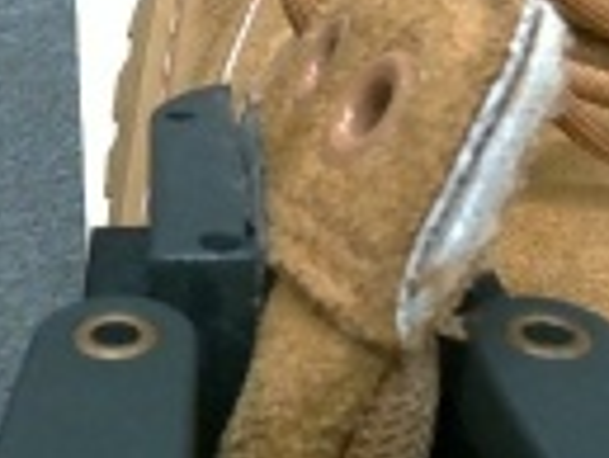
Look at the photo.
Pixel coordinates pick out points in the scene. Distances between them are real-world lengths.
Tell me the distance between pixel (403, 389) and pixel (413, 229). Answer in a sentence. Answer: Measured in 3D, the distance from pixel (403, 389) to pixel (413, 229) is 0.5 in.
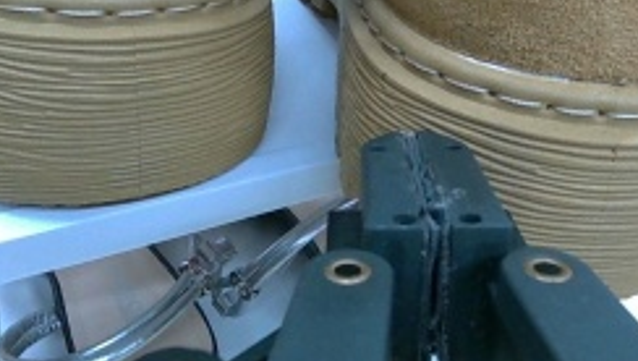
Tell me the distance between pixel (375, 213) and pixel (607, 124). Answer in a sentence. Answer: Measured in 3D, the distance from pixel (375, 213) to pixel (607, 124) is 2.6 in.
